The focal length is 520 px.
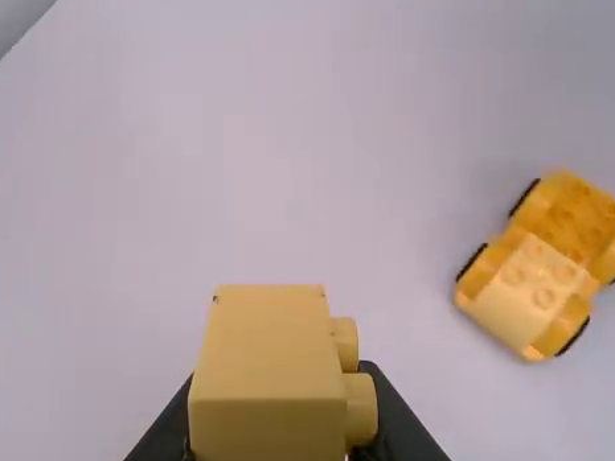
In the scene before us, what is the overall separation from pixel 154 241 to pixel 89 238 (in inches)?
1.91

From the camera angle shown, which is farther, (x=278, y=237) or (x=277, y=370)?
(x=278, y=237)

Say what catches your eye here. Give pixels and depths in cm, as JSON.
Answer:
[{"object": "taxi", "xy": [553, 266], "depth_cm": 25.2}, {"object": "yellow block", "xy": [269, 390], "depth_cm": 6.1}]

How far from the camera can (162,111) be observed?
1.190ft

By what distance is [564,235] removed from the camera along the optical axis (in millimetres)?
270

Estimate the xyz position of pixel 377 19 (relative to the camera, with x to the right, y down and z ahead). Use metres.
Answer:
(0.048, -0.147, 0.354)

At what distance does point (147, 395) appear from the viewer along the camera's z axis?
304 mm

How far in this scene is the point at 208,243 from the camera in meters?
0.326

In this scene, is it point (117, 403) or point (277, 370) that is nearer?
point (277, 370)

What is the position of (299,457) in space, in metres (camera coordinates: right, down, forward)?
(-0.001, 0.027, 0.062)

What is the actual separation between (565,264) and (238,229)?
18.2cm

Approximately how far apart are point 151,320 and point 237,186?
0.100 m

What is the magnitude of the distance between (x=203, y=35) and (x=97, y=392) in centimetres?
26.0

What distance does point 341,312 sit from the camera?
0.983 ft

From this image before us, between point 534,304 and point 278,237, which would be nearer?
point 534,304

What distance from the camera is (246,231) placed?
12.74 inches

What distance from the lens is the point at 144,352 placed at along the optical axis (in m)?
0.312

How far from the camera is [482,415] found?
0.273m
